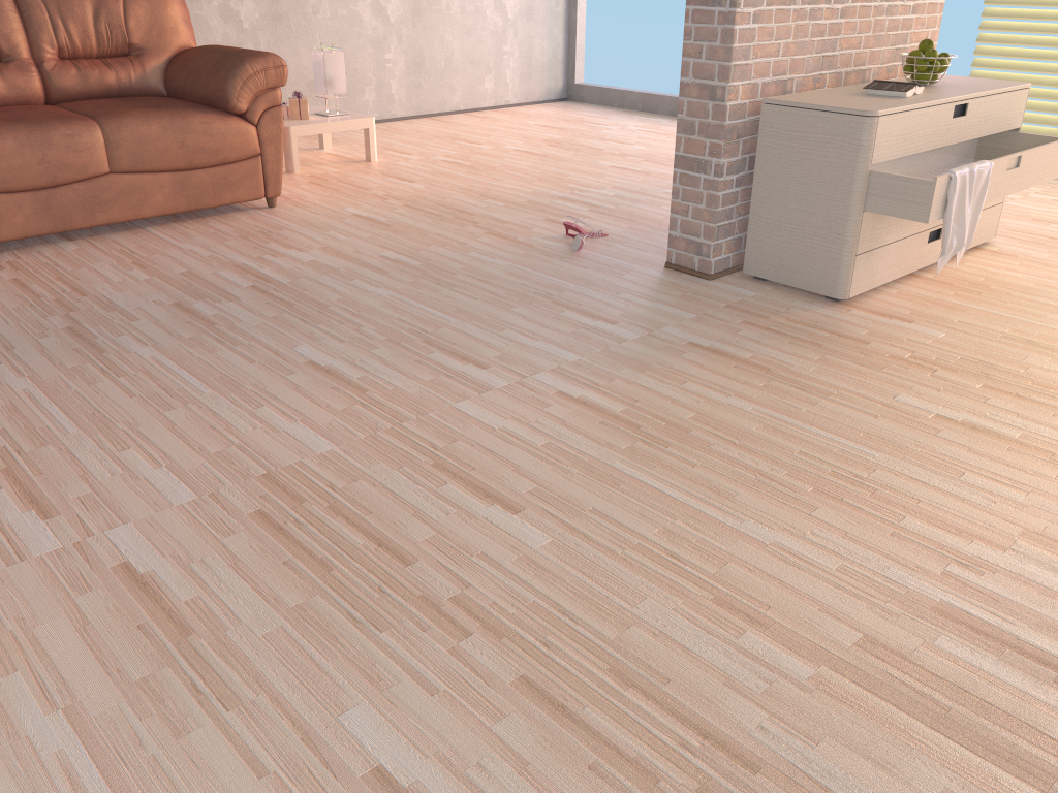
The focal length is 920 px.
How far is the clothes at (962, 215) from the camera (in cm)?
290.3
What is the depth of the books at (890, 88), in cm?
311.0
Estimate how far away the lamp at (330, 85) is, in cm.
499.3
